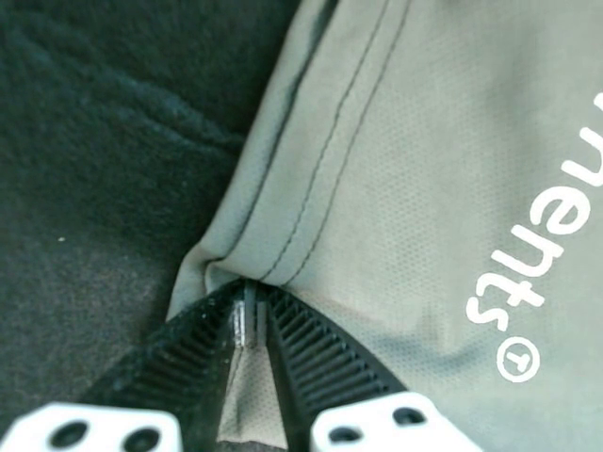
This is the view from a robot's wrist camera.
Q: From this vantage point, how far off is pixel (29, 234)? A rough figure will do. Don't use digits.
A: fourteen centimetres
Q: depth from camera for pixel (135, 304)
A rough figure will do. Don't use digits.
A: fourteen centimetres
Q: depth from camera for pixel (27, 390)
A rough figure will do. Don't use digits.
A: fifteen centimetres
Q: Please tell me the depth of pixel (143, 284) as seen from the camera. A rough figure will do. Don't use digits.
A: fourteen centimetres
